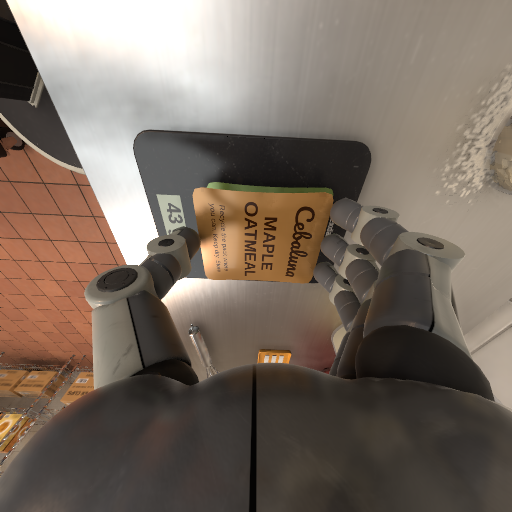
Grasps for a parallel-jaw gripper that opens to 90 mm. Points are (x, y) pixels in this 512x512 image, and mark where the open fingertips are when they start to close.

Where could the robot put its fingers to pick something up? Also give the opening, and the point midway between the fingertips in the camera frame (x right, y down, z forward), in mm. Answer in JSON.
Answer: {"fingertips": [[186, 338], [220, 350]], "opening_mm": 76, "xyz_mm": [-107, 181, 369]}

